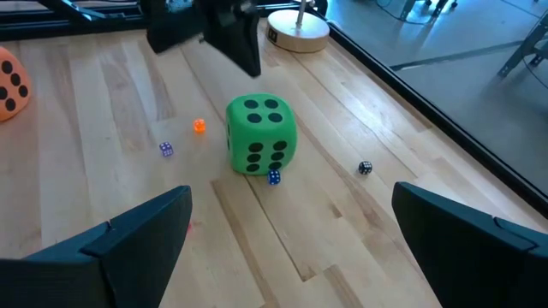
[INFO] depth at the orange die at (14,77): 0.365 m
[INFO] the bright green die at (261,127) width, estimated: 0.079 m
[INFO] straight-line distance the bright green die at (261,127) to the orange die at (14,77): 0.341 m
